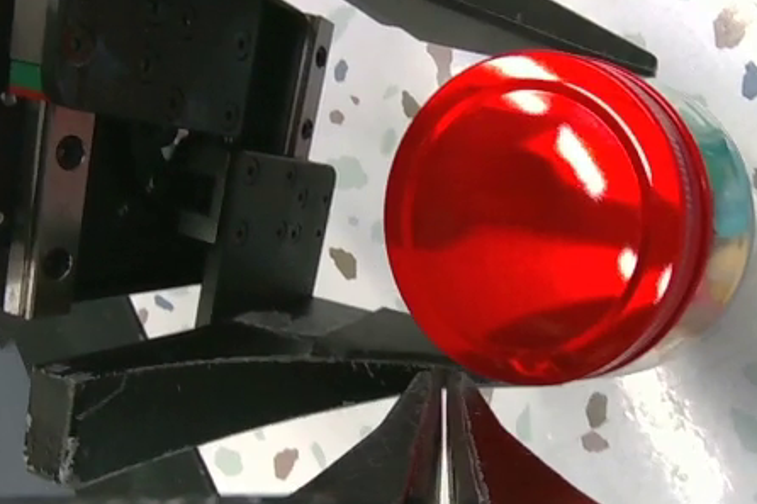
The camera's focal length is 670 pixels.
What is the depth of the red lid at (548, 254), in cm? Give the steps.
True size ≈ 6.0 cm
Endpoints: (548, 51), (548, 382)
Size in pixels = 382 - 51 = 331 px
Depth = focal length × true size / size in pixels = 670 × 6.0 / 331 = 12.1 cm
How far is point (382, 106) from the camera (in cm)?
29.3
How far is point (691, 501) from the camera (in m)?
0.24
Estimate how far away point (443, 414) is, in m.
0.12
